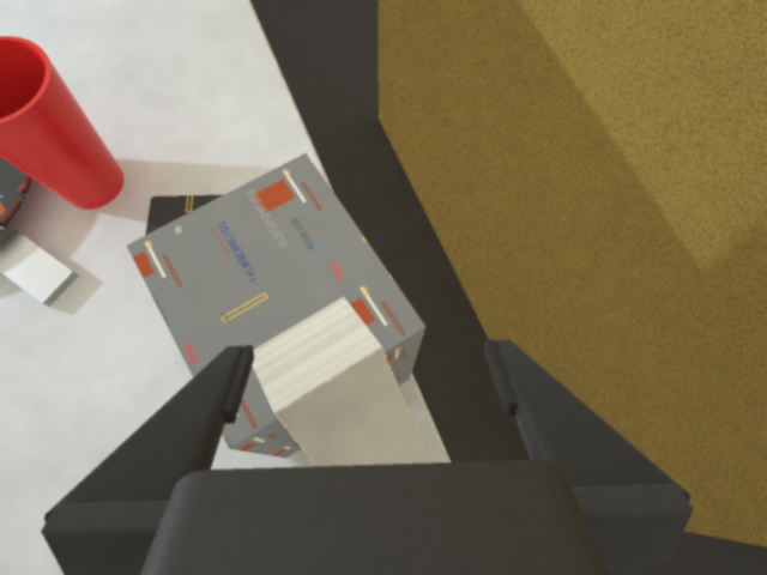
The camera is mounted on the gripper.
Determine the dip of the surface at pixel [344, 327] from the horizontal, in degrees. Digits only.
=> 29
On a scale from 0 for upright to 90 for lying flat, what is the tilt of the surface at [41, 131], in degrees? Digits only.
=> 5
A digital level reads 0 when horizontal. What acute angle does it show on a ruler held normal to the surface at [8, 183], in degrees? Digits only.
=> 90
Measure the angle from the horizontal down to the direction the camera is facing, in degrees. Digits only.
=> 70
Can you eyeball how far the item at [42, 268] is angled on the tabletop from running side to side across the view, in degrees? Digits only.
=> 34
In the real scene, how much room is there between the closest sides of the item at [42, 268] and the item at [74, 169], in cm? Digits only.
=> 3.9
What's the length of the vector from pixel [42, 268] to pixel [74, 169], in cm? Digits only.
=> 8.0
